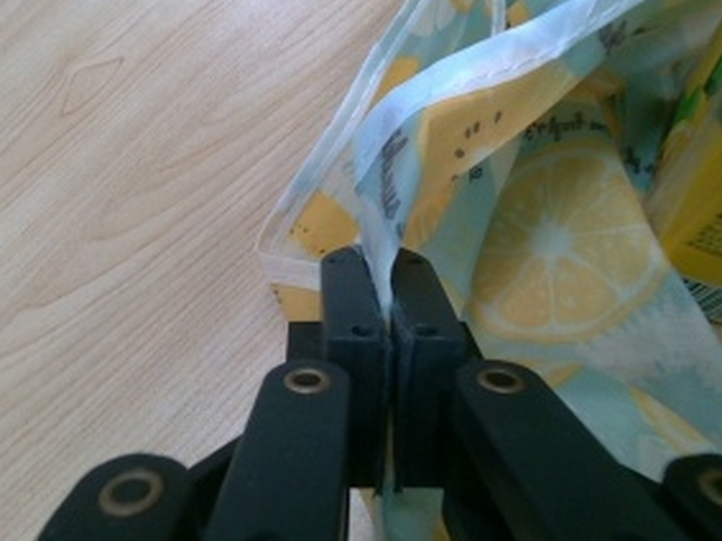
pixel <281, 350> or pixel <371, 276> in front: pixel <371, 276>
pixel <366, 294> or pixel <72, 304> in front: pixel <366, 294>
pixel <215, 429> or pixel <281, 167> in front: pixel <215, 429>
measured distance pixel <281, 350> to pixel <215, 429>: 28 millimeters
pixel <14, 417> camera distance: 154 millimeters
